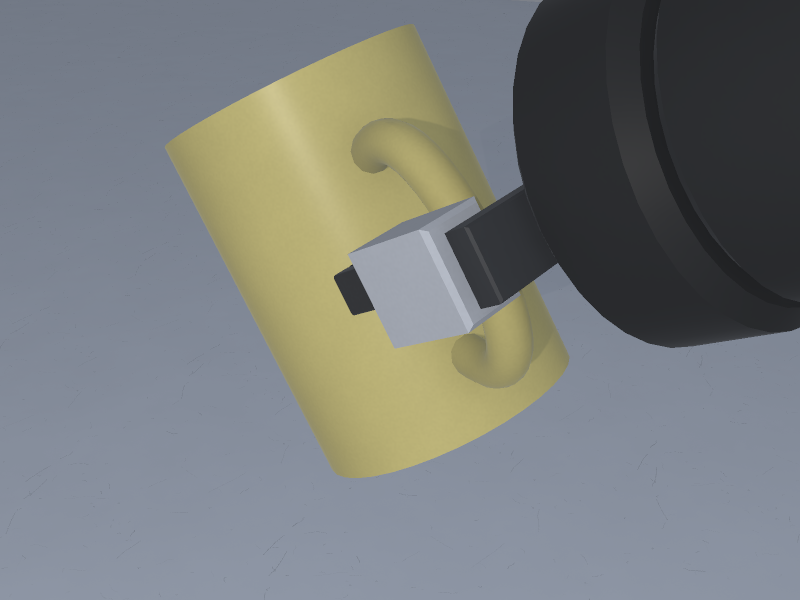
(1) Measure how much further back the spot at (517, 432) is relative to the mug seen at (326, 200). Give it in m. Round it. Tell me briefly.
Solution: Looks like 0.47 meters.
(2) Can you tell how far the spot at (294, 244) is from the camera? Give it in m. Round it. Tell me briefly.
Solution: Estimated at 0.24 meters.
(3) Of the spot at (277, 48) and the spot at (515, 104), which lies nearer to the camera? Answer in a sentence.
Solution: The spot at (515, 104) is closer.
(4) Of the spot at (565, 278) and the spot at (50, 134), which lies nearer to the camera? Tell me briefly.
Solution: Closer: the spot at (565, 278)
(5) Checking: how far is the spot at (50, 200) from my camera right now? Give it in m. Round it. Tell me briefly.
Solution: 1.14 meters, roughly.
